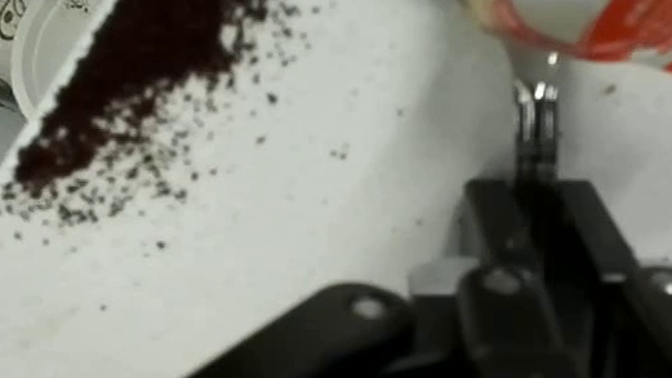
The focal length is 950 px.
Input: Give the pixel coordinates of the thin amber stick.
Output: I can't answer that: there isn't a thin amber stick in the photo.
Input: How distant is the white countertop seen at (245, 259) from the point at (666, 103)? Answer in a sentence.
Output: Going straight from the point at (666, 103) to the white countertop seen at (245, 259) covers 8.1cm.
Input: How far off is the point at (618, 239) from whoever took this picture? Answer in a sentence.
Output: The range from the camera to the point at (618, 239) is 14.3cm.
